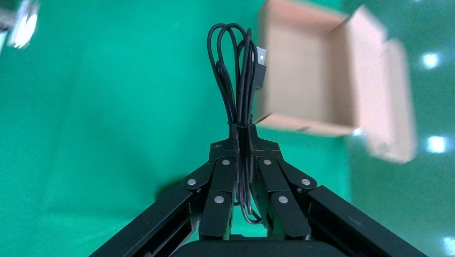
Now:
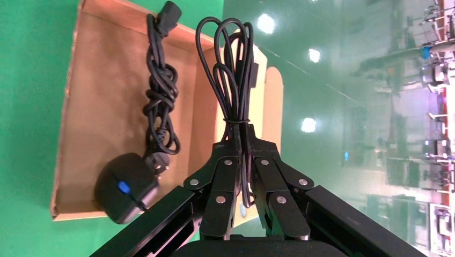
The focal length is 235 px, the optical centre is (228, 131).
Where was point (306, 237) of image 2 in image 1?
on the gripper
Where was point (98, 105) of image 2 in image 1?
[269, 65]
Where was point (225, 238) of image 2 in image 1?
on the gripper
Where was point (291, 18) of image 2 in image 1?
out of view
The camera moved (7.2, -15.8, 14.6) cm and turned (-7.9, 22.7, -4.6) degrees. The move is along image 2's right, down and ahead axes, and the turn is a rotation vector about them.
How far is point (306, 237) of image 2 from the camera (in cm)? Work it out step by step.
In image 1: it moves with the camera, so can't triangulate
Estimated depth ≈ 7.4 cm
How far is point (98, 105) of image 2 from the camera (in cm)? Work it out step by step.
In image 1: (269, 65)
Lens distortion: small
Corrected for the turn = (269, 65) rotated by (7.9, -22.7, 4.6) degrees = (181, 27)
Disparity in x = 181 - 98 = 83 px
Pixels from centre = 181 - 228 = -47 px
Depth = (focal length · move right - pixels from centre · move ahead) / disparity = (235 · 7.2 - (-47) · 14.6) / 83 = (1692 - (-686.2)) / 83 = 2378.2 / 83 = 28.7 cm
